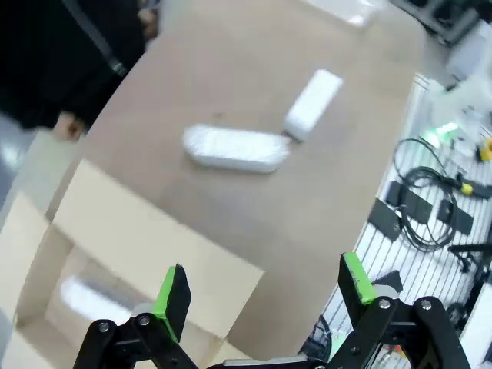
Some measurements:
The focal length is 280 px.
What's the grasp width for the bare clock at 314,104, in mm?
about 51 mm

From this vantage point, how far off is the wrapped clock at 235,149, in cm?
about 45.0 cm

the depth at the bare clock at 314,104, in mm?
about 472 mm

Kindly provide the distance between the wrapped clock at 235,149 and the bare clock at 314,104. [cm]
about 16.4 cm

